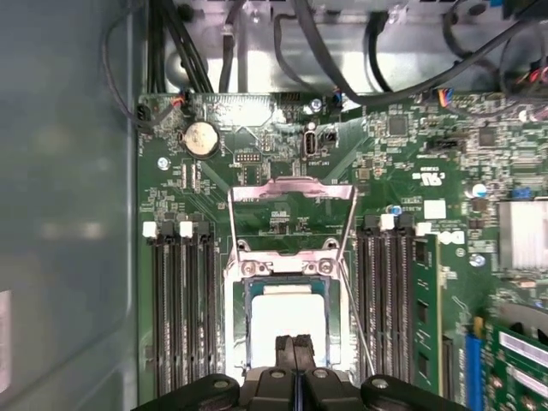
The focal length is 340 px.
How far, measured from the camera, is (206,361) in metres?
0.205

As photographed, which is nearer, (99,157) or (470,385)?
(99,157)

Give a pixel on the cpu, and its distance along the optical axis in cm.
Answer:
(288, 318), 20.1 cm

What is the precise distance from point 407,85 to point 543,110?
3.43 inches

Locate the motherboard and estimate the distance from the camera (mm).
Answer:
[403,171], 215 mm

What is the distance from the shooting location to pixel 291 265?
0.205m

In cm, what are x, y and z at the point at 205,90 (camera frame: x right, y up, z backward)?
(-4.5, 7.9, -22.4)

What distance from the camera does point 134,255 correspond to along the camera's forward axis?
0.668 feet

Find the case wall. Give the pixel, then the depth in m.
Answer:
(68, 214), 0.139 m

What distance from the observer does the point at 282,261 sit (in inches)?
8.10

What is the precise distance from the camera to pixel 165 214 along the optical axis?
0.684 feet

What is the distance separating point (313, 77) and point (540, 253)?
0.598 feet

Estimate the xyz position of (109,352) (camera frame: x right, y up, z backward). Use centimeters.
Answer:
(-8.5, -7.3, -17.4)

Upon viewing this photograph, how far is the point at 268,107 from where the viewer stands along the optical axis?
8.39 inches

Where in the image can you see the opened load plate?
[292,196]

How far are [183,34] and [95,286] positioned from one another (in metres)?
0.164

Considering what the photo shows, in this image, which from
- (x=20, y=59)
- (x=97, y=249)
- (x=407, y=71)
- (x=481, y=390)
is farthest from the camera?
(x=407, y=71)

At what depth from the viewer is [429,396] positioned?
0.097 m

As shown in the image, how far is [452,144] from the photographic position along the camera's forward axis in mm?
207

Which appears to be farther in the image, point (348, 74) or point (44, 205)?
point (348, 74)

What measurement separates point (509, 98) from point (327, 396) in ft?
0.722
